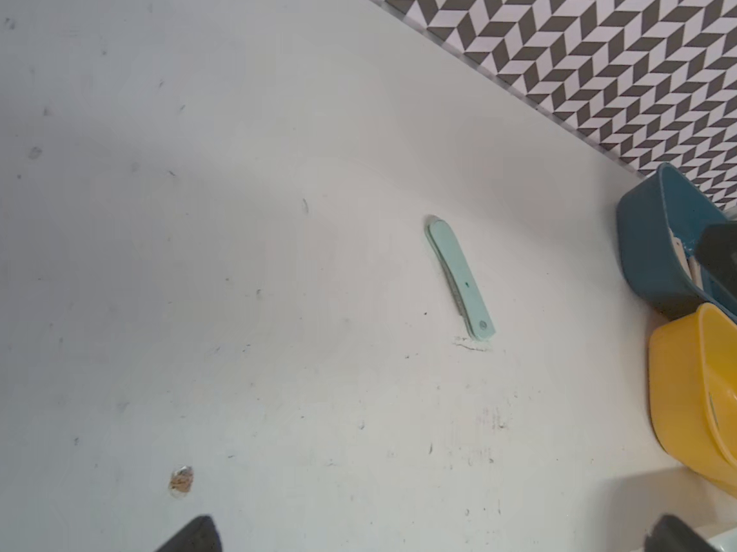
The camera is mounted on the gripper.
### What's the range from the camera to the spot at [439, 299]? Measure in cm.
Looks like 33.7 centimeters.

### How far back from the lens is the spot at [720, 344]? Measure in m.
0.475 meters from the camera.

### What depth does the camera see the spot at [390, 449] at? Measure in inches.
It's about 10.8 inches away.

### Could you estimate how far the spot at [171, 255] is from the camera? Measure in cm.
The camera is 25.0 centimeters from the spot at [171, 255].

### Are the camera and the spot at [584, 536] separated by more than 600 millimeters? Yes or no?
No.

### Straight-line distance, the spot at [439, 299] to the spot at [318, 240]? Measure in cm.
Looks like 10.5 centimeters.

